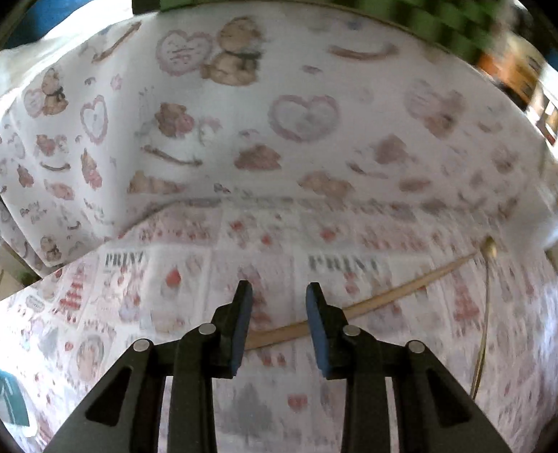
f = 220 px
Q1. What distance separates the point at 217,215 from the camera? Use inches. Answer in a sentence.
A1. The camera sees the point at 217,215 at a depth of 6.4in.

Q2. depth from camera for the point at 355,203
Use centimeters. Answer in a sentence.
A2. The distance from the camera to the point at 355,203 is 17.9cm.

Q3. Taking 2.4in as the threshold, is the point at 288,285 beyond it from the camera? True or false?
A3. true

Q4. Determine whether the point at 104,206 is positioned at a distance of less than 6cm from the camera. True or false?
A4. false

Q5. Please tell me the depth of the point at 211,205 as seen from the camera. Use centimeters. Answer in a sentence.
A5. The camera is separated from the point at 211,205 by 16.7cm.

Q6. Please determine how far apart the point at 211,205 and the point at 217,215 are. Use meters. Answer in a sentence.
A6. A string stretched from the point at 211,205 to the point at 217,215 would measure 0.011m.

